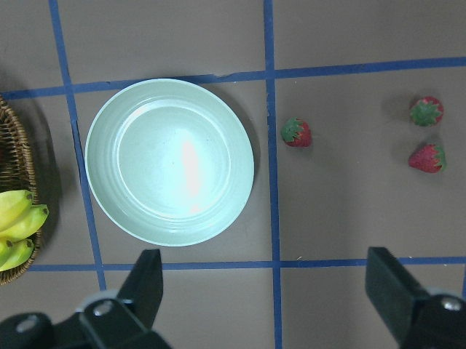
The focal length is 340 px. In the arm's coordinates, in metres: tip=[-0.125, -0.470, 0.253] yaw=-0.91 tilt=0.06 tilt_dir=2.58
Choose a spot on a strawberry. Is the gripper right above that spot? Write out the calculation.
Strawberry: at (295, 132)
Spot straight below the gripper: (265, 158)
Offset right in the picture ≈ 0.032 m
Offset up in the picture ≈ 0.033 m
Picture right, in the arm's axes = (cos(yaw), sin(yaw)) = (cos(-0.91), sin(-0.91)) = (0.614, -0.790)
Picture up, in the arm's axes = (-sin(yaw), cos(yaw)) = (0.790, 0.614)
Move = offset right × picture right + offset up × picture up = 0.032 × (0.614, -0.790) + 0.033 × (0.790, 0.614) = (0.046, -0.005) m
New position = tip + move = (-0.125, -0.470) + (0.046, -0.005) = (-0.079, -0.475) m
Length of the move = √(0.046² + (-0.005)²) = 0.046 m
Lined up (within 0.02 m)? 0.046 ≥ 0.02, so no
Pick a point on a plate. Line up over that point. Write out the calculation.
Plate: at (169, 155)
Spot straight below the gripper: (265, 158)
Offset right in the picture ≈ -0.115 m
Offset up in the picture ≈ 0.003 m
Picture right, in the arm's axes = (cos(yaw), sin(yaw)) = (cos(-0.91), sin(-0.91)) = (0.614, -0.790)
Picture up, in the arm's axes = (-sin(yaw), cos(yaw)) = (0.790, 0.614)
Move = offset right × picture right + offset up × picture up = -0.115 × (0.614, -0.790) + 0.003 × (0.790, 0.614) = (-0.068, 0.093) m
New position = tip + move = (-0.125, -0.470) + (-0.068, 0.093) = (-0.193, -0.377) m
Length of the move = √((-0.068)² + 0.093²) = 0.115 m
Already lined up (within 0.02 m)? 0.115 ≥ 0.02, so no
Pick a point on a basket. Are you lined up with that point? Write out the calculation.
Basket: at (17, 166)
Spot straight below the gripper: (265, 158)
Offset right in the picture ≈ -0.308 m
Offset up in the picture ≈ -0.009 m
Picture right, in the arm's axes = (cos(yaw), sin(yaw)) = (cos(-0.91), sin(-0.91)) = (0.614, -0.790)
Picture up, in the arm's axes = (-sin(yaw), cos(yaw)) = (0.790, 0.614)
Move = offset right × picture right + offset up × picture up = -0.308 × (0.614, -0.790) + (-0.009) × (0.790, 0.614) = (-0.196, 0.238) m
New position = tip + move = (-0.125, -0.470) + (-0.196, 0.238) = (-0.321, -0.232) m
Length of the move = √((-0.196)² + 0.238²) = 0.308 m
Lined up (within 0.02 m)? 0.308 ≥ 0.02, so no
